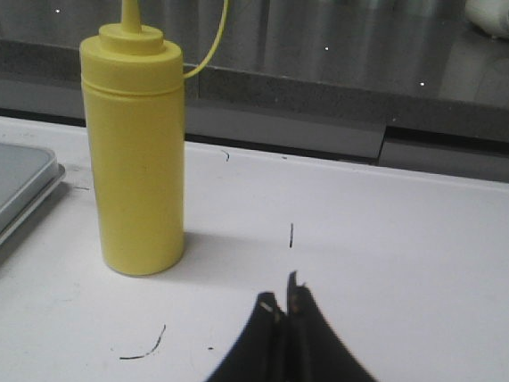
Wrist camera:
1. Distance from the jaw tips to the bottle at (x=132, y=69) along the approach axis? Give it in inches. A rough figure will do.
7
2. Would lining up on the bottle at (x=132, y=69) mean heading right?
no
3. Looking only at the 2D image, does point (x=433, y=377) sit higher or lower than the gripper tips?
lower
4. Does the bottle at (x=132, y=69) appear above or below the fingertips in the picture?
above
